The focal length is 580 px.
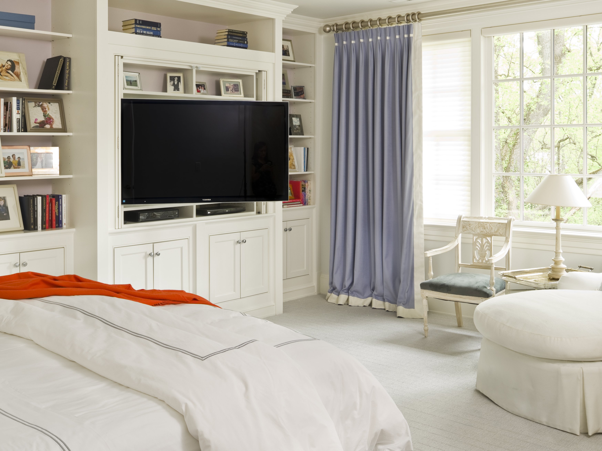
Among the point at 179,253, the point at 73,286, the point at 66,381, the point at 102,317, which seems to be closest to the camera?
the point at 66,381

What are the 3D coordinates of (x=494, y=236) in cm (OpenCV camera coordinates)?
(147, 8, 445)

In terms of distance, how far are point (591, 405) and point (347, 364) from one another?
1434mm

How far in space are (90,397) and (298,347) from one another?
68 centimetres

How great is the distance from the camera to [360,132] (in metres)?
4.99

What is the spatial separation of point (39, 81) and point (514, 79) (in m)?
3.43

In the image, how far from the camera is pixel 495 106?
15.2 feet

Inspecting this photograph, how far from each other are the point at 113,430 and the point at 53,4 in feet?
11.1

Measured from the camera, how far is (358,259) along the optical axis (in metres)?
5.12

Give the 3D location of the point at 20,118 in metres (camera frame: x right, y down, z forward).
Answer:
(-1.72, -0.66, 3.53)

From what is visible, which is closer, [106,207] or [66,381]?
[66,381]

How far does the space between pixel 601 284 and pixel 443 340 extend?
3.99 ft

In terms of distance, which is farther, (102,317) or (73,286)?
(73,286)

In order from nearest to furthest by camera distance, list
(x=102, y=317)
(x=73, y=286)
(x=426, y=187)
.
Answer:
(x=102, y=317)
(x=73, y=286)
(x=426, y=187)

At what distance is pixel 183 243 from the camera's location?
4.21 metres

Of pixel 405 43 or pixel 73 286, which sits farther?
pixel 405 43

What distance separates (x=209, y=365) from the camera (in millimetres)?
1610

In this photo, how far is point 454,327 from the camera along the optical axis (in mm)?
4452

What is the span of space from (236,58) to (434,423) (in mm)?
2961

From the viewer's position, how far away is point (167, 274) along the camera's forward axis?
4130mm

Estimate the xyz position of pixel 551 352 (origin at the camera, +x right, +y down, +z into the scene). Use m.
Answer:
(1.15, 0.58, 2.69)

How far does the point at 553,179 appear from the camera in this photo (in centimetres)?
376

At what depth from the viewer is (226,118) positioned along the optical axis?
4172 millimetres
